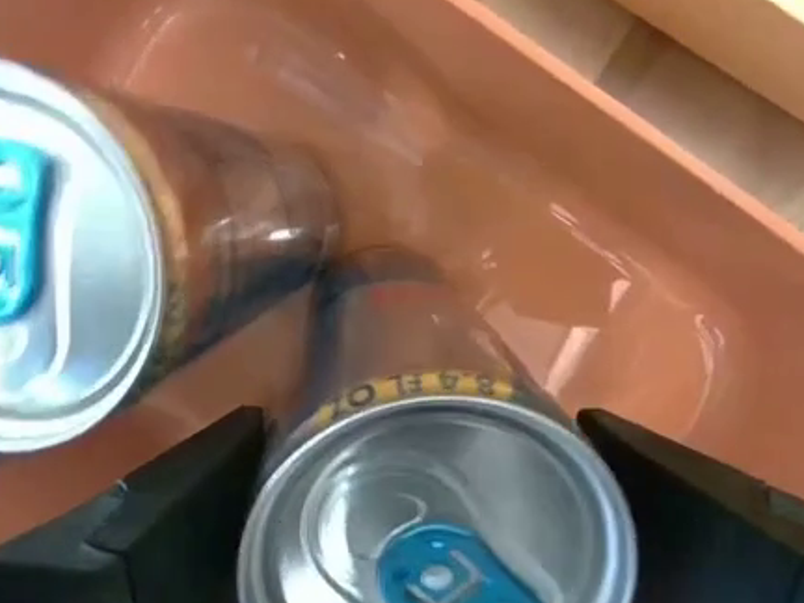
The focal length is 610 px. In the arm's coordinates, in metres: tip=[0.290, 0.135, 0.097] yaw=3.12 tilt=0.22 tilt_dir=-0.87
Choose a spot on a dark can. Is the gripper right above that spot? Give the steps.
Dark can: pixel (430, 527)
Going straight down, the gripper lands at: (424, 433)
Gap right in the image ≈ 0.003 m
Gap up in the image ≈ 0.001 m
Image right, in the arm's axes = (cos(yaw), sin(yaw)) = (cos(3.12), sin(3.12)) = (-1.000, 0.022)
Image up, in the arm's axes = (-sin(yaw), cos(yaw)) = (-0.022, -1.000)
Move = gap right × image right + gap up × image up = 0.003 × (-1.000, 0.022) + 0.001 × (-0.022, -1.000) = (-0.003, -0.001) m
Goal = tip + move = (0.290, 0.135) + (-0.003, -0.001) = (0.287, 0.134) m
Distance to move = √((-0.003)² + (-0.001)²) = 0.003 m
Lined up (within 0.02 m)? 0.003 < 0.02, so yes
